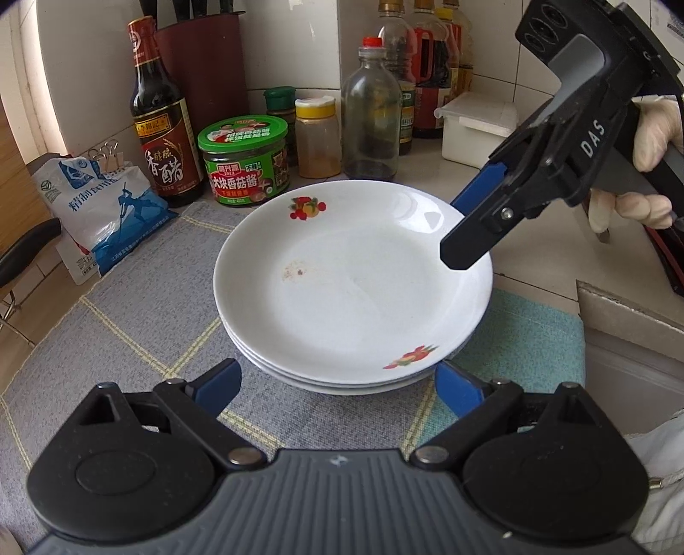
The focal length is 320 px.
### Does the white plate near (355, 295) fall at a range of less than 6 inches from the camera?
no

### closest to cam between the salt bag near (107, 205) and the grey mat near (128, 333)? Answer in a sentence.
Of the salt bag near (107, 205) and the grey mat near (128, 333), the camera is closer to the grey mat.

### Depth reading at the green-lidded jar near (244, 160)? Answer in a sentence.
The green-lidded jar near (244, 160) lies at roughly 11.9 inches from the camera.

### Next, the distance between the spice jar near (319, 137) and the salt bag near (107, 205). Answer in a sentence.
Measured point to point, the spice jar near (319, 137) and the salt bag near (107, 205) are 10.0 inches apart.

### How far off is the green-lidded jar near (244, 160) from the spot at pixel (193, 33)? Answer in a sentence.
As the crow flies, the spot at pixel (193, 33) to the green-lidded jar near (244, 160) is 7.6 inches.

### What's the distance from my viewpoint to the white box near (475, 128)? Answer in a sentence.
From where the picture was taken, the white box near (475, 128) is about 14.2 inches away.

### Out of the spice jar near (319, 137) and the vinegar bottle near (160, 124), which is closer in? Answer in a sentence.
Looking at the spice jar near (319, 137) and the vinegar bottle near (160, 124), the camera sits closer to the vinegar bottle.

### Straight-line distance, the vinegar bottle near (160, 124) to the white plate near (355, 295)? Answer in a sentence.
The straight-line distance between the vinegar bottle near (160, 124) and the white plate near (355, 295) is 11.3 inches.

